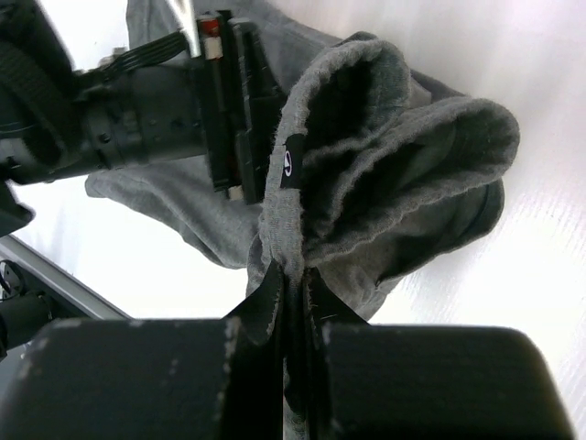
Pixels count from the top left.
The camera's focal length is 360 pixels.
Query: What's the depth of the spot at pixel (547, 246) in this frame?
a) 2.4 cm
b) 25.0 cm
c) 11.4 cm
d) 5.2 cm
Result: b)
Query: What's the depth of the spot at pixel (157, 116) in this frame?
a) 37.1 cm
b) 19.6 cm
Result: b)
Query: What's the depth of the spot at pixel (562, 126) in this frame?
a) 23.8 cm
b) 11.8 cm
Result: a)
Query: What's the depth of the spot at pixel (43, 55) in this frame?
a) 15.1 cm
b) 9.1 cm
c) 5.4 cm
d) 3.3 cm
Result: a)
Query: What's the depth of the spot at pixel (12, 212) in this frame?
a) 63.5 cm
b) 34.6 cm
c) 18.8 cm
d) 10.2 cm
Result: c)
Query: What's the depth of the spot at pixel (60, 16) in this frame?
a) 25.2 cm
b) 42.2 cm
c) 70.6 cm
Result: b)
